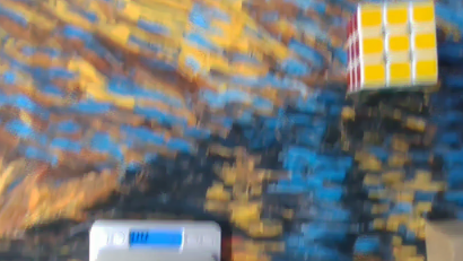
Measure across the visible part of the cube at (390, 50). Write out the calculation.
Physical span ≈ 6.1 cm
Edges: (386, 1), (394, 87)
Apparent span = √((394 − 386)² + (87 − 1)²) = 86 px
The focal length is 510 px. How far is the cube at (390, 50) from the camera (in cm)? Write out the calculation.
Distance from the camera = focal length × physical span ÷ apparent span = 510 × 6.1 ÷ 86 = 36.2 cm
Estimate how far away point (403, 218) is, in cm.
42.5
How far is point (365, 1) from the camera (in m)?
0.417
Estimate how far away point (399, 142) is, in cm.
42.3
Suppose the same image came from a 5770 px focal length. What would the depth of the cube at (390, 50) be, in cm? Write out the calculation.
Distance from the camera = focal length × physical span ÷ apparent span = 5770 × 6.1 ÷ 86 = 409.3 cm
